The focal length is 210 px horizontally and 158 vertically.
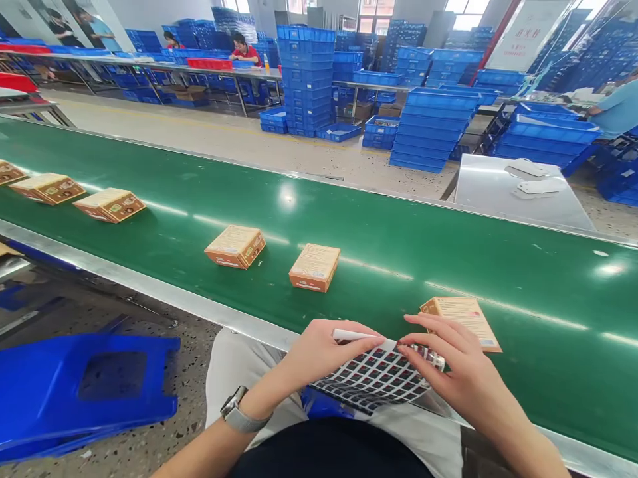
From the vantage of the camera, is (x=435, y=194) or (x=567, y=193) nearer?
(x=567, y=193)

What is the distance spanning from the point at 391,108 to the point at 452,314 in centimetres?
374.9

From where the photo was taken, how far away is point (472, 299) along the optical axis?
342mm

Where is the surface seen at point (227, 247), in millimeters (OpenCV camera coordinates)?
(-184, 24, 446)

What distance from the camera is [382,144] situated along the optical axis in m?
2.76

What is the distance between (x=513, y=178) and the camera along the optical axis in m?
0.87

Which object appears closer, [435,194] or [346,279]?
[346,279]

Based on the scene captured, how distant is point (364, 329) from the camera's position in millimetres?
257

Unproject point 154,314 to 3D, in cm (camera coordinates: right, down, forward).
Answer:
(-88.5, 54.4, 119.3)

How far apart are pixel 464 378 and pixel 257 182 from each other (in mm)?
824

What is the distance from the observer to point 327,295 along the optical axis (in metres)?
0.43

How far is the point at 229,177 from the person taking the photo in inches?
31.46

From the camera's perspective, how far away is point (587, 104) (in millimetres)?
2063

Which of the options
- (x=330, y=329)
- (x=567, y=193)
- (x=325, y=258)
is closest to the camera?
(x=330, y=329)

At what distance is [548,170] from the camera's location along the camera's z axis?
0.86 meters

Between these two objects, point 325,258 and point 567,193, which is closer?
point 325,258

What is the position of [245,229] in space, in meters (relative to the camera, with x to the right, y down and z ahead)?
(-0.164, -0.027, 0.490)

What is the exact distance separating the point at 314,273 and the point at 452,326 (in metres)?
0.23

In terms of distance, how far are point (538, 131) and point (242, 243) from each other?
8.725 feet

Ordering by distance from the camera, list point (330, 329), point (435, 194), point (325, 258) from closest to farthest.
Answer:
point (330, 329), point (325, 258), point (435, 194)

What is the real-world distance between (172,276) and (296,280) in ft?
0.94

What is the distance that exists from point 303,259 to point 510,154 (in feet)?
8.89

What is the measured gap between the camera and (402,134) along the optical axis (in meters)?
2.02
